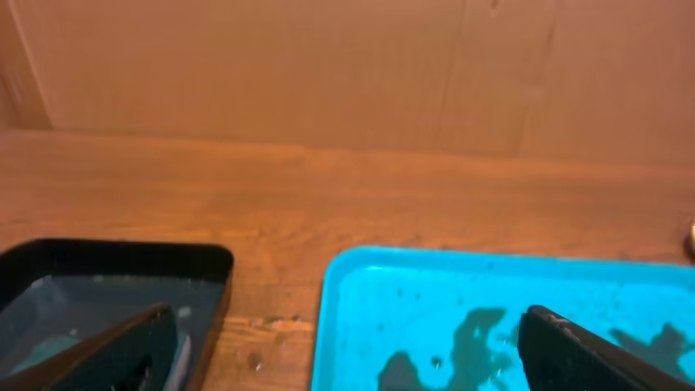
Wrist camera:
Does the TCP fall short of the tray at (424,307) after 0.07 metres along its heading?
yes

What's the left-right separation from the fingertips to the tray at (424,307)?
right 0.07 metres

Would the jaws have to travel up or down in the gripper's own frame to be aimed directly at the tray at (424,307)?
down

